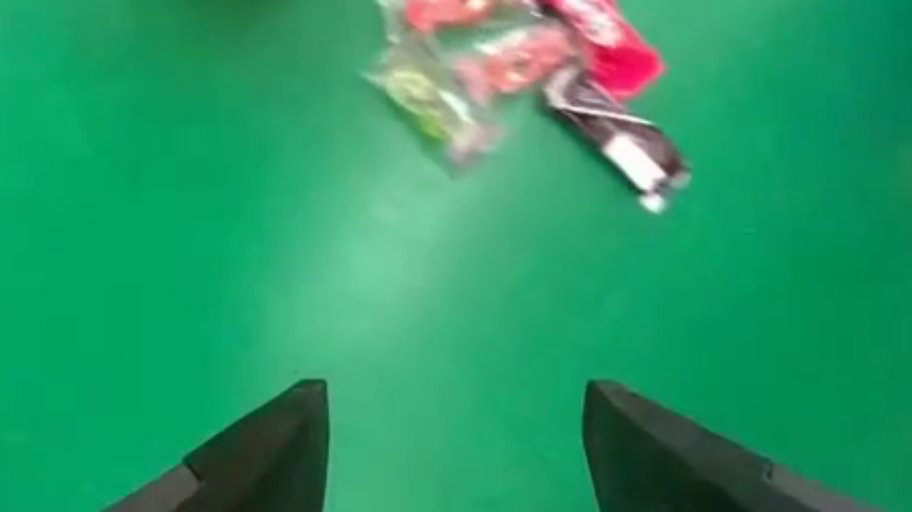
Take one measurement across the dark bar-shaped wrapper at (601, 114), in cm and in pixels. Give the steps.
Physical size: about 8.6 cm
Opposite edges: (559, 72), (675, 190)
Apparent size = sqrt((675 - 559)^2 + (190 - 72)^2) = 165 px
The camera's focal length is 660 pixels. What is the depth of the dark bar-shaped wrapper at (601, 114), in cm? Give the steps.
Distance = focal length * physical size / apparent size = 660 * 8.6 / 165 = 34.4 cm
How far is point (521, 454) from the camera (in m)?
0.310
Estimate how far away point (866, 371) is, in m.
0.367
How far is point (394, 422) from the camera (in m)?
0.296
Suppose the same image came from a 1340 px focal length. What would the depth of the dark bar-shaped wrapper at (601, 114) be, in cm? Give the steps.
Distance = focal length * physical size / apparent size = 1340 * 8.6 / 165 = 69.8 cm
